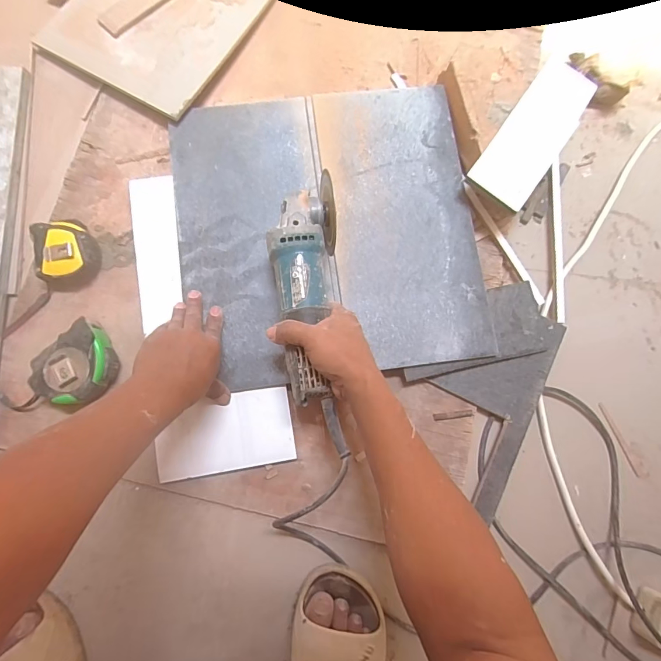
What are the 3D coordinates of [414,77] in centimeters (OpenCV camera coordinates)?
(12.5, -37.5, 59.0)

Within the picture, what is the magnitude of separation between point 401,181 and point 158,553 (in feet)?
1.854

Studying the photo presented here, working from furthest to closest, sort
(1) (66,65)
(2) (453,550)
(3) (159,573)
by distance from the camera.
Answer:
(1) (66,65) → (3) (159,573) → (2) (453,550)

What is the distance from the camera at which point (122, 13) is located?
1.844 feet

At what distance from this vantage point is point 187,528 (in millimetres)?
489

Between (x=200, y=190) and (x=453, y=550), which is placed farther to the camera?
(x=200, y=190)

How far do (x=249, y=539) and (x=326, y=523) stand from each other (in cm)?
9.9

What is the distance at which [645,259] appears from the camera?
58.7 centimetres

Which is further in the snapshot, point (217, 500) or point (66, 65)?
point (66, 65)

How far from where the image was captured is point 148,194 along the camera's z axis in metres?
0.533

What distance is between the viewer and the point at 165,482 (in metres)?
0.486

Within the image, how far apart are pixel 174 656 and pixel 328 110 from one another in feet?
2.330

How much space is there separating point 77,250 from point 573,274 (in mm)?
675

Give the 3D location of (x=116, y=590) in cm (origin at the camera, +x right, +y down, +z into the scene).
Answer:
(-25.5, 30.9, 47.4)

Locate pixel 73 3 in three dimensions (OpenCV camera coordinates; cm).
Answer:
(-36.5, -46.4, 56.4)

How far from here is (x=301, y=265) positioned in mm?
440

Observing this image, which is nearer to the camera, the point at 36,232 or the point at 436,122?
the point at 36,232

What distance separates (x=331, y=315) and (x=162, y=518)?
328mm

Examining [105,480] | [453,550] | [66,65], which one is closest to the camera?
[105,480]

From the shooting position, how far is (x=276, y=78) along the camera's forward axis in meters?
0.581

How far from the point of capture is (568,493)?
53.3 centimetres

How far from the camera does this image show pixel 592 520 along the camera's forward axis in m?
0.527

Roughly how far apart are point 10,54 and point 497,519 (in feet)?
3.001
